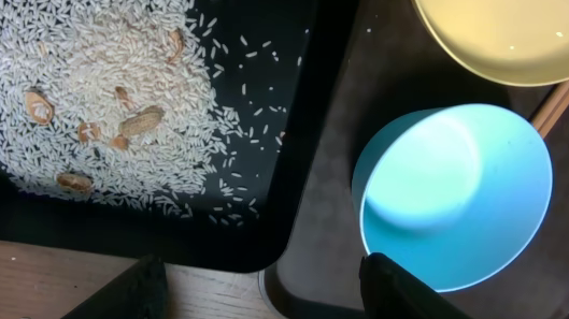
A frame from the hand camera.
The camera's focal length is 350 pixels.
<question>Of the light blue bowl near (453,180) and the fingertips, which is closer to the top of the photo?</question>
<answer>the light blue bowl near (453,180)</answer>
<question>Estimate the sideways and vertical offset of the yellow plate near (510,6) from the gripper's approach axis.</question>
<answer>right by 160 mm and up by 57 mm</answer>
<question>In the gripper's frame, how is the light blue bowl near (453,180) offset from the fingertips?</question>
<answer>right by 138 mm, down by 57 mm and forward by 142 mm</answer>
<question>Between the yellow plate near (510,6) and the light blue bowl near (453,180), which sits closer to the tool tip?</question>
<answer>light blue bowl</answer>
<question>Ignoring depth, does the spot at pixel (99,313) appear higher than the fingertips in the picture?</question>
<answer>no</answer>
